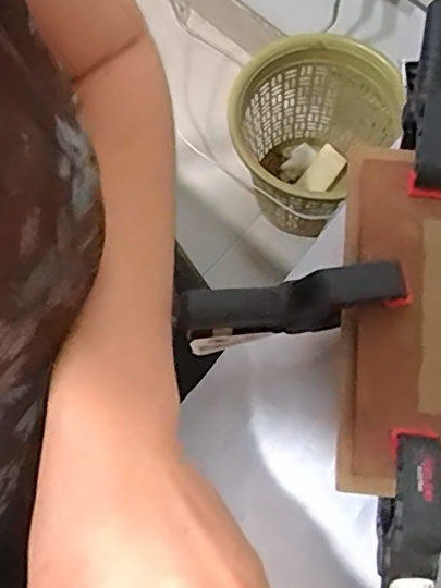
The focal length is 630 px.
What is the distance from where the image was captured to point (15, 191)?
0.705 ft

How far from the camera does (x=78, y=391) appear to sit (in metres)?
0.253

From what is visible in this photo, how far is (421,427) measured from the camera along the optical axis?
0.287 metres

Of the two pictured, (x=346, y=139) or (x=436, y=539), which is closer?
(x=436, y=539)

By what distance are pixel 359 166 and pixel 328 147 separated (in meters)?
0.837

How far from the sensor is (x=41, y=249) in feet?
0.742

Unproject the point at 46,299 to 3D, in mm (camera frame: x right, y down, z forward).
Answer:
(-64, 2, 234)

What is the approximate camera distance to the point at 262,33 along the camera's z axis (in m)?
1.117

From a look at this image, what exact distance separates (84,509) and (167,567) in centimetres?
4.1

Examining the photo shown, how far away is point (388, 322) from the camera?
0.300m

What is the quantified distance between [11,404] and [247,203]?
0.913 metres

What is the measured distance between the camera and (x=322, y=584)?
0.314 m

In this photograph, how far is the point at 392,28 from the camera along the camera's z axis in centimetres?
87.9

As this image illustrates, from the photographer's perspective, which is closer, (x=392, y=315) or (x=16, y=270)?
(x=16, y=270)

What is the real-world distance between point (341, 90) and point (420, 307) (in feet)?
2.670

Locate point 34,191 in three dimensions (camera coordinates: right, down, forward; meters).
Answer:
(-0.066, -0.037, 0.222)

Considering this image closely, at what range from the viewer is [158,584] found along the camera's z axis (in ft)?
0.694

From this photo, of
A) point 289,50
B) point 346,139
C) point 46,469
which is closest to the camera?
point 46,469

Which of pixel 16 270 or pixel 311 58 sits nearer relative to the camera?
pixel 16 270

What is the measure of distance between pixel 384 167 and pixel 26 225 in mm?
191

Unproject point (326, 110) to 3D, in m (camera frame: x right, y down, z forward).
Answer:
(0.182, -0.315, 1.051)

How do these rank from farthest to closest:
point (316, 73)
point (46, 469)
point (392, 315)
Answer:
point (316, 73), point (392, 315), point (46, 469)
